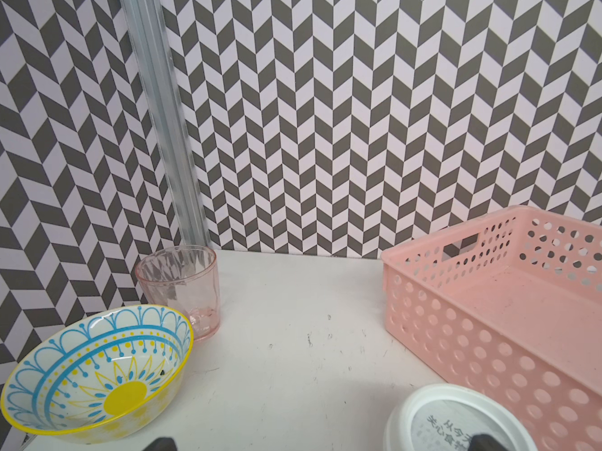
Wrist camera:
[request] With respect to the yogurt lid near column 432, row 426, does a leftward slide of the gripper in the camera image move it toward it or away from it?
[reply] away from it
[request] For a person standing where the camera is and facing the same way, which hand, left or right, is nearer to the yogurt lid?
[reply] right
